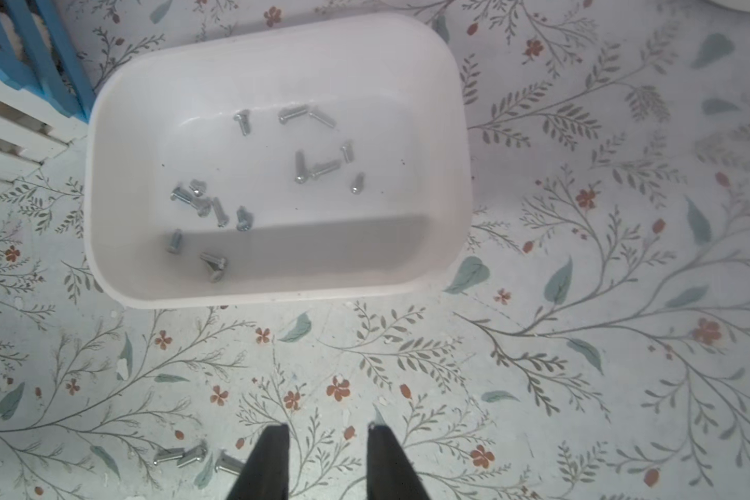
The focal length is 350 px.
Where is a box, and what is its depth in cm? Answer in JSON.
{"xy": [123, 170], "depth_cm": 26.1}
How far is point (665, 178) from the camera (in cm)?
24.1
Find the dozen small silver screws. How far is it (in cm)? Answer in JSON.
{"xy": [300, 168], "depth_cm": 27.5}
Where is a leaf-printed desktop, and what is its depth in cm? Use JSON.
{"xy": [587, 375], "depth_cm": 23.4}
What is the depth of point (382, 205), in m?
0.27
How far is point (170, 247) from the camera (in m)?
0.28
